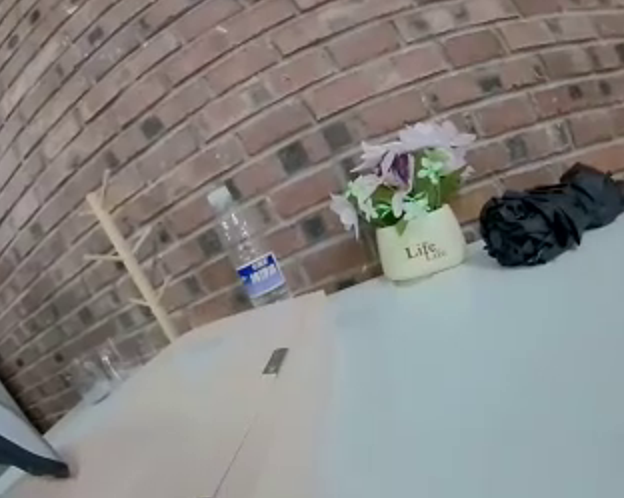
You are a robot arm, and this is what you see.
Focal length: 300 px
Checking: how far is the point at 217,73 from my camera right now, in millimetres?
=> 499mm
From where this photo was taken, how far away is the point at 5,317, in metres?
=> 0.551m
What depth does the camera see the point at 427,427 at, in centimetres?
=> 17.6cm
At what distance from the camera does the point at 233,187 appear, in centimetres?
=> 52.6cm
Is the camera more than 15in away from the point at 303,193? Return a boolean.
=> true
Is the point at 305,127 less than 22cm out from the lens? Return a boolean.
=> false
